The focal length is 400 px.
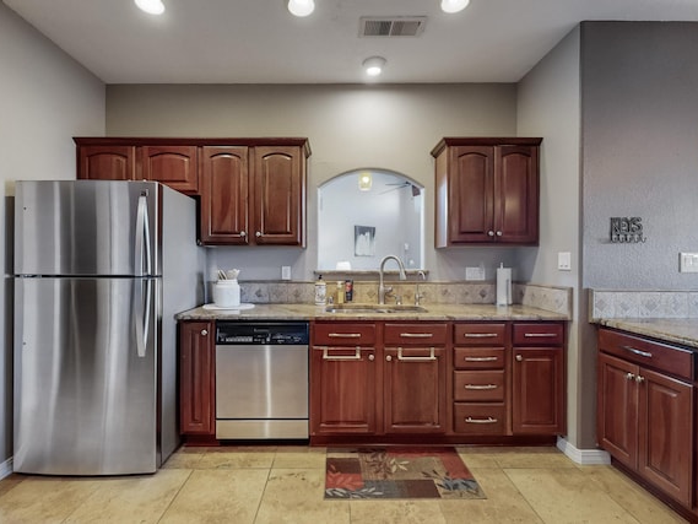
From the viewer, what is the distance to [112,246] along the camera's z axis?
228 centimetres

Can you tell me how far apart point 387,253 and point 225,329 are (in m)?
1.52

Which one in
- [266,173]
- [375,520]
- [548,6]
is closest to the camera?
[375,520]

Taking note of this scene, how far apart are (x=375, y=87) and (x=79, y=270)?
2632 millimetres

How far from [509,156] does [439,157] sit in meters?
0.53

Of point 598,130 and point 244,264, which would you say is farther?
point 244,264

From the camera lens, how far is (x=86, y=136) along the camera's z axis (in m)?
3.03

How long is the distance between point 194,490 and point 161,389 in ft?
2.00

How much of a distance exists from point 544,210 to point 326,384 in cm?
201

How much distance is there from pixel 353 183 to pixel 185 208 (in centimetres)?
142

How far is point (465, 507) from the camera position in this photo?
6.89 feet

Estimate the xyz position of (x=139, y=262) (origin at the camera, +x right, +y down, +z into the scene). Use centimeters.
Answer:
(-123, 0, 230)

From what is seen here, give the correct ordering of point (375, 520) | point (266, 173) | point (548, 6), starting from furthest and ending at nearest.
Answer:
point (266, 173), point (548, 6), point (375, 520)

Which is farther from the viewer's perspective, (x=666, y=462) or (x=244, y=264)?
(x=244, y=264)

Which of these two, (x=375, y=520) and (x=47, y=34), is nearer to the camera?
(x=375, y=520)

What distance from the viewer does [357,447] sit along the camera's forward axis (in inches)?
108

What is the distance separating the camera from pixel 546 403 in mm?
2709

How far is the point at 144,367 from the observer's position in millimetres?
2328

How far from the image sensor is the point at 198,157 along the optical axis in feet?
9.78

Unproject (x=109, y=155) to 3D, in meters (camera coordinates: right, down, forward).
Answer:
(-1.83, -0.81, 2.98)

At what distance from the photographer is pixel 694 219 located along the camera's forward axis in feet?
8.35

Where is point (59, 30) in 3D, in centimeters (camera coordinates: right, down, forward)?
(-191, -153, 256)

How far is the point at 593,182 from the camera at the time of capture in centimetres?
255
